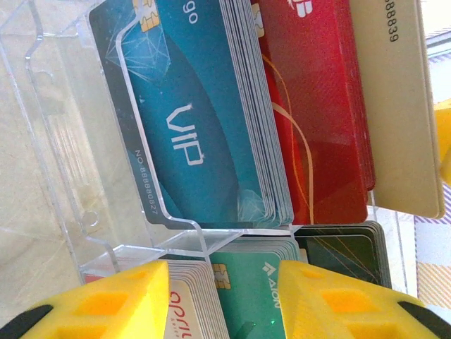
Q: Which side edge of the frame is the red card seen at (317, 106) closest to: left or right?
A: right
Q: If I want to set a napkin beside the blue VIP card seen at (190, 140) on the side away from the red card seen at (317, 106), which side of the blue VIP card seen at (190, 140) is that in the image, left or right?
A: left
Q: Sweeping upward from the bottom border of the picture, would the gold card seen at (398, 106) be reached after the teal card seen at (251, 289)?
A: yes
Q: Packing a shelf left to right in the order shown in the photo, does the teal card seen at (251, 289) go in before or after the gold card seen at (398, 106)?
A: before
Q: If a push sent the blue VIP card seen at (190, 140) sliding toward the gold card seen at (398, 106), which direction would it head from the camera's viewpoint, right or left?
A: right
